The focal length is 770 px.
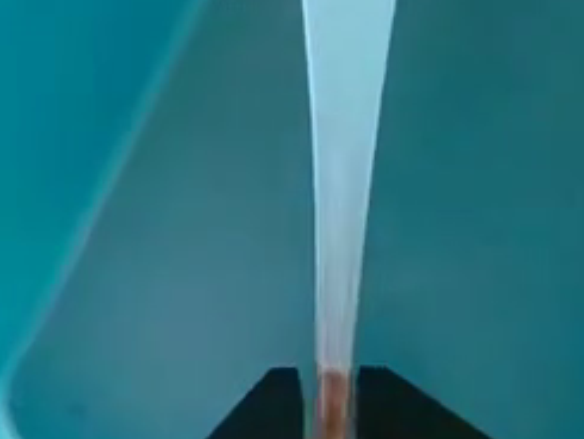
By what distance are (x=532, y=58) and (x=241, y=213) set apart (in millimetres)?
57

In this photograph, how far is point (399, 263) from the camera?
0.145 meters

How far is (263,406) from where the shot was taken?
0.088m

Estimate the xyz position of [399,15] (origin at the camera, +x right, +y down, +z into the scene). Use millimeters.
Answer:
(18, -34, 132)

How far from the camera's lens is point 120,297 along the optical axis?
0.511 ft

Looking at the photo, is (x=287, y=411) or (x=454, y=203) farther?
(x=454, y=203)

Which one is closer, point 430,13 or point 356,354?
point 430,13

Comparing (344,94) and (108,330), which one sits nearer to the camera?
(344,94)

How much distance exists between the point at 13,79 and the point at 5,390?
0.070 m

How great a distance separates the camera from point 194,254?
150 millimetres

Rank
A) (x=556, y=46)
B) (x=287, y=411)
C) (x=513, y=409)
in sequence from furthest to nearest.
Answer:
(x=513, y=409) → (x=556, y=46) → (x=287, y=411)

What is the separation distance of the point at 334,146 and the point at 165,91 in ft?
0.107

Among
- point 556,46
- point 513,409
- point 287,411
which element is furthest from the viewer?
point 513,409

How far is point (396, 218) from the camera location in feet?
0.466

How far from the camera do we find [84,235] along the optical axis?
0.504 feet

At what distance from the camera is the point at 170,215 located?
149mm

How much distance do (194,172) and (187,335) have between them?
34 mm

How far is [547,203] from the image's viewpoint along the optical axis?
5.42 inches

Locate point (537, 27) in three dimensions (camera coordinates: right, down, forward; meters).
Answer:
(0.040, -0.031, 0.129)

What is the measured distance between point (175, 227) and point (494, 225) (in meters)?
0.060

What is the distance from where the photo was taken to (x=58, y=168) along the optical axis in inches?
5.81

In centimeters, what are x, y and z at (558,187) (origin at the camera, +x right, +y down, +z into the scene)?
(4.6, -0.5, 13.7)

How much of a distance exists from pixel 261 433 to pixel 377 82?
0.074 m
